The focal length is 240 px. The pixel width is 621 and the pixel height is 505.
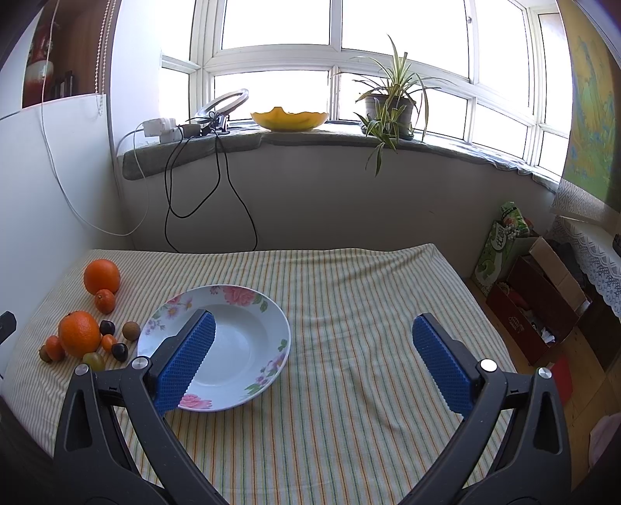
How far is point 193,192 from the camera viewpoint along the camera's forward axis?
543 millimetres

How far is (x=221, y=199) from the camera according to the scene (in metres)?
0.559

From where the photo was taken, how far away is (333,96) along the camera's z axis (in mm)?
1095

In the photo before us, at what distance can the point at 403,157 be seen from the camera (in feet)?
1.727

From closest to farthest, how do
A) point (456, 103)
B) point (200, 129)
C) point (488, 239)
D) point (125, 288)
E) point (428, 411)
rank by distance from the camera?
point (428, 411) < point (125, 288) < point (200, 129) < point (488, 239) < point (456, 103)

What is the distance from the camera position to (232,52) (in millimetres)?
894

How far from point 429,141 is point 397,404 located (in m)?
0.621

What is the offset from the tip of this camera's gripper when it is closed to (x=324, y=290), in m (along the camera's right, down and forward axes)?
(0.018, 0.031, 0.218)

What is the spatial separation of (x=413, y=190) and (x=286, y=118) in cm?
36.2

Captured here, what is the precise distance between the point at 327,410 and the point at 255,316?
0.140 meters

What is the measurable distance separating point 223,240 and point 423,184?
553 millimetres

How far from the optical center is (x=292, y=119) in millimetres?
482

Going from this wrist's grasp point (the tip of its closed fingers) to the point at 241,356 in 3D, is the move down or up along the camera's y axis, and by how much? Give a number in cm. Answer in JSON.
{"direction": "down", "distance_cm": 8.5}

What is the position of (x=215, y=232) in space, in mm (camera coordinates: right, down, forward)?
(-258, -33, 604)

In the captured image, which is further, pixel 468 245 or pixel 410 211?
pixel 468 245

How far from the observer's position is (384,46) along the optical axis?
3.022 ft

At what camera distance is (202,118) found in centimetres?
62.2

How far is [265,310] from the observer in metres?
0.277

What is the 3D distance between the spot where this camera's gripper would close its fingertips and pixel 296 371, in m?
0.145

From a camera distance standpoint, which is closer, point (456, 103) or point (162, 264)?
point (162, 264)

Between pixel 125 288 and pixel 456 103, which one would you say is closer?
pixel 125 288

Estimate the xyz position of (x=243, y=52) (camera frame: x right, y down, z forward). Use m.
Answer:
(-0.356, -1.001, 0.900)

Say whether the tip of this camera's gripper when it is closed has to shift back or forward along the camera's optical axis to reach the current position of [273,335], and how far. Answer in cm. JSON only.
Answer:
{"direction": "forward", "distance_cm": 11.8}

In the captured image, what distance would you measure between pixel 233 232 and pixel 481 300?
0.829m

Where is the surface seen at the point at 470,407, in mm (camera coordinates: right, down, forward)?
(50, 51, 49)

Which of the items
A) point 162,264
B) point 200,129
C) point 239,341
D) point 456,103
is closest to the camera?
point 239,341

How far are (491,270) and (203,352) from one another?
844 millimetres
